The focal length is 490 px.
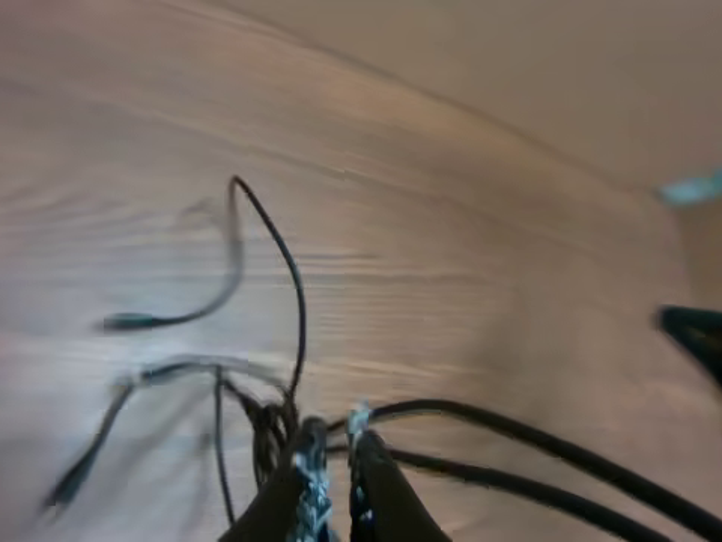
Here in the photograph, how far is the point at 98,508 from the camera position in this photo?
1.138 feet

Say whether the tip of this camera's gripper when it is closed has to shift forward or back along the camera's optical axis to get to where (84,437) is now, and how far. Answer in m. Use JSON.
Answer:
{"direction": "forward", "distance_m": 0.259}

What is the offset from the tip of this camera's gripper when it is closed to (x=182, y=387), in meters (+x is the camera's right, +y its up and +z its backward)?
(-0.145, -0.063, -0.306)

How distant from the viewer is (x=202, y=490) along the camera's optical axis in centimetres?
38.9

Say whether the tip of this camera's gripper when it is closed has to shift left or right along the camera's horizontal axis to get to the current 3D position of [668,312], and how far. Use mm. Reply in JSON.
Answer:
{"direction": "right", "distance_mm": 245}

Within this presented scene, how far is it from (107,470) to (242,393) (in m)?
0.118

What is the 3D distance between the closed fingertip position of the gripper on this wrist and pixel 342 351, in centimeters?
40.3

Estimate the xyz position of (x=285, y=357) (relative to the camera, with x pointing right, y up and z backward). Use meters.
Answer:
(-0.072, -0.081, -0.460)

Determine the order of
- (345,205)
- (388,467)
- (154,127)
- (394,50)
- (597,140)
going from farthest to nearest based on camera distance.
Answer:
1. (597,140)
2. (394,50)
3. (345,205)
4. (154,127)
5. (388,467)

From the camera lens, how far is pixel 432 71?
25.41 inches

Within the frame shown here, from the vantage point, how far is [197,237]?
1.452ft

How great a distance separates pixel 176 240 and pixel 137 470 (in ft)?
0.628

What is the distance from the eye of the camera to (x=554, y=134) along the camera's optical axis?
31.22 inches

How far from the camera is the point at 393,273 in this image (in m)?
0.560

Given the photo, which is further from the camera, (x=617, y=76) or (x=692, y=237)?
(x=692, y=237)

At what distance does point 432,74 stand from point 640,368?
56.5 centimetres

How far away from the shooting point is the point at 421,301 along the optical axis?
573 mm

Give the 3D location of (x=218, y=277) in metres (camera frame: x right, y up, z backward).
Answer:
(-0.130, -0.006, -0.444)

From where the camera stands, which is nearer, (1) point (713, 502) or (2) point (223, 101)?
(2) point (223, 101)

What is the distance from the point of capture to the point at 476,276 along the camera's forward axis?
636mm

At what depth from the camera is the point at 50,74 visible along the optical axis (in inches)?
16.00

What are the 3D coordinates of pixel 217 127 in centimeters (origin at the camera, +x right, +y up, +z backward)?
(-14.4, 14.3, -48.3)

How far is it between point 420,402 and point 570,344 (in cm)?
29.8

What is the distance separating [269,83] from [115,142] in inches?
7.31

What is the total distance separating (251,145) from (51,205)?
0.196m

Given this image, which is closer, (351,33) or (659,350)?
(351,33)

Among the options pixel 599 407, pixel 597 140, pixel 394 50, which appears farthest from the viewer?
pixel 597 140
